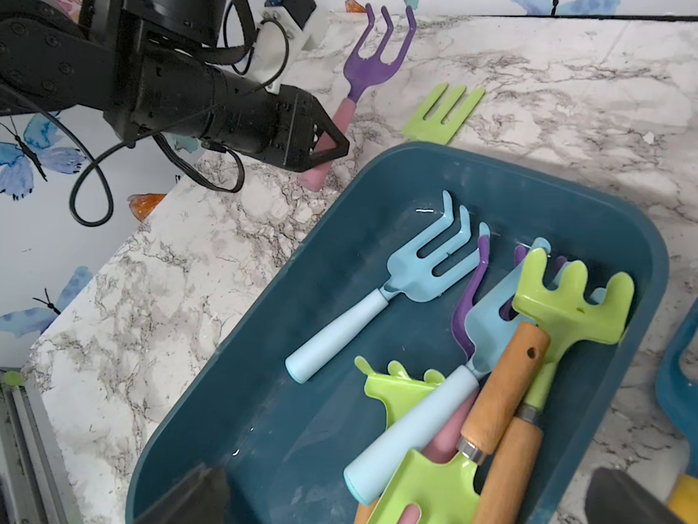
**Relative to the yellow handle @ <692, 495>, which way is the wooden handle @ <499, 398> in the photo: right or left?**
Left

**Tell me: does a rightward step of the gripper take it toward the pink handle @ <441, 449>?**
Yes

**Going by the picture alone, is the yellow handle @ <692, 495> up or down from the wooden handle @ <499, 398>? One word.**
Down

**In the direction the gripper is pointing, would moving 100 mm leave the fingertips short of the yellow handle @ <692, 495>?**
No

